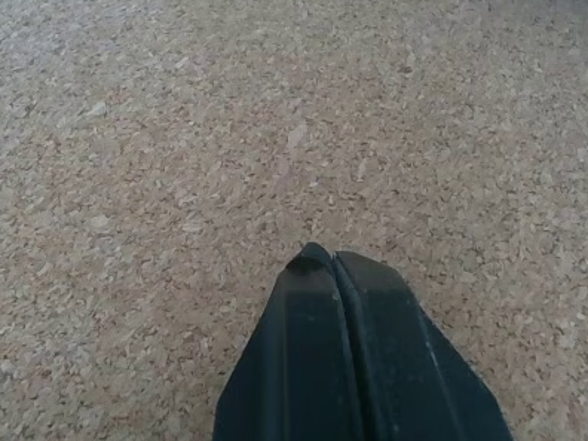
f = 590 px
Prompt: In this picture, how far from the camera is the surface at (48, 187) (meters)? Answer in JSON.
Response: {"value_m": 0.120}

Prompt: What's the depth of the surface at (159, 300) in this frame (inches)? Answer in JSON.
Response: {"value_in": 4.0}

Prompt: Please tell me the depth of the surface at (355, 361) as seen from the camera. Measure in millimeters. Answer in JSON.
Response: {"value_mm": 72}

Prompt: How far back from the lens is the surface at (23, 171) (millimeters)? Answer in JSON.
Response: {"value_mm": 124}

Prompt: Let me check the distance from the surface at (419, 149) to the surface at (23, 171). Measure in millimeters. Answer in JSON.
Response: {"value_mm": 85}

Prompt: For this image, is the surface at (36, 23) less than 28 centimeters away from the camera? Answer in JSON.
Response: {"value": true}

